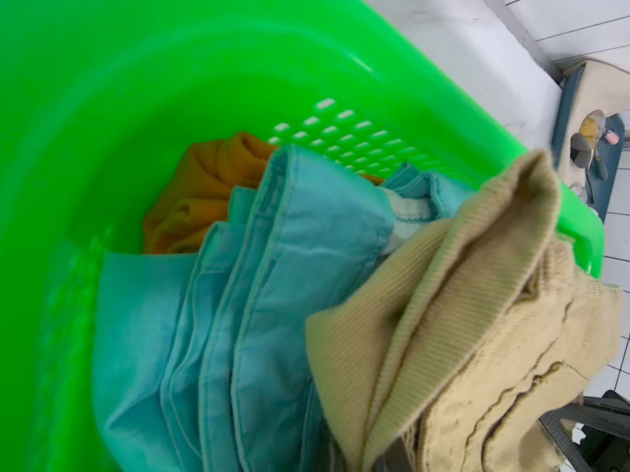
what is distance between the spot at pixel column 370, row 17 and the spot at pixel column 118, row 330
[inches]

4.2

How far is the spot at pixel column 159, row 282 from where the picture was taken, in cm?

10.0

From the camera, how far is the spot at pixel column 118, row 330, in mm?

96

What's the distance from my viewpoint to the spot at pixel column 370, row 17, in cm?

8.5

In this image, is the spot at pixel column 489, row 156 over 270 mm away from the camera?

No

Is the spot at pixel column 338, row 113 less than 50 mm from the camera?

No

